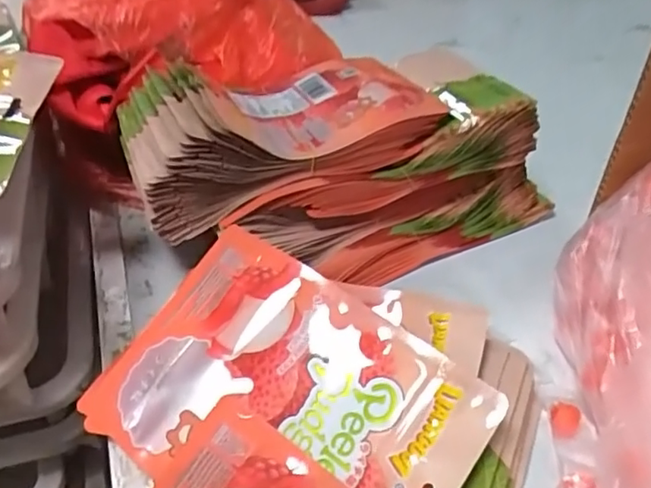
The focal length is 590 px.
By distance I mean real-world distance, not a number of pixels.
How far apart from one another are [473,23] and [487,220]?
1.687 feet

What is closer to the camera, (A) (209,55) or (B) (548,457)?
(B) (548,457)

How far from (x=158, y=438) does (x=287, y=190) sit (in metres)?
0.208

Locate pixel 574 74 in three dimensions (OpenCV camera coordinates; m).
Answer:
(0.410, -0.279, 0.965)

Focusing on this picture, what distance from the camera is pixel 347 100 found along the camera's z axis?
52.6 cm

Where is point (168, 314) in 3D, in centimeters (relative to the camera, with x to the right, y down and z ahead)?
(-10.7, 4.9, 40.1)

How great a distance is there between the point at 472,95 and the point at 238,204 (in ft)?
0.754

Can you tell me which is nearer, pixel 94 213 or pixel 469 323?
pixel 469 323

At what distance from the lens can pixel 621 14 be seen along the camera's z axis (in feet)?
3.092

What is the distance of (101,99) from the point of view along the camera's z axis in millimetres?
526

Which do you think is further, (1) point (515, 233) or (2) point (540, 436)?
(1) point (515, 233)

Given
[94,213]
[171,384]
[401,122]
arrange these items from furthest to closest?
[94,213]
[401,122]
[171,384]

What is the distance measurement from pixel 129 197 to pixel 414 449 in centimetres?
37.0

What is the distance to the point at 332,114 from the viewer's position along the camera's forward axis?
52.0cm

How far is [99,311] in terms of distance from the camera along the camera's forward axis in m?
0.476

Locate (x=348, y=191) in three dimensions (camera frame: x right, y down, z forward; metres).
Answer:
(0.019, -0.044, 0.486)

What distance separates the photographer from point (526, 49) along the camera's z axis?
0.966 meters

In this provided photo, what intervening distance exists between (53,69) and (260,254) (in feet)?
0.586

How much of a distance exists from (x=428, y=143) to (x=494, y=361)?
7.83 inches

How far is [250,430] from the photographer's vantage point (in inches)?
13.71

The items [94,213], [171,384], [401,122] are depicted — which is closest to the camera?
[171,384]

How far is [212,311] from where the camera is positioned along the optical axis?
386mm

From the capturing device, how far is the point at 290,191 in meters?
0.470
